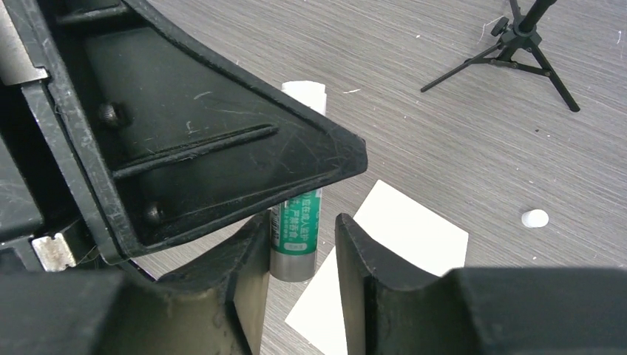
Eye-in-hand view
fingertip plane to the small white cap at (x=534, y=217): 11.8 centimeters
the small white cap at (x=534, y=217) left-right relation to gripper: right
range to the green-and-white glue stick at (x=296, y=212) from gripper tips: 3.4 centimeters
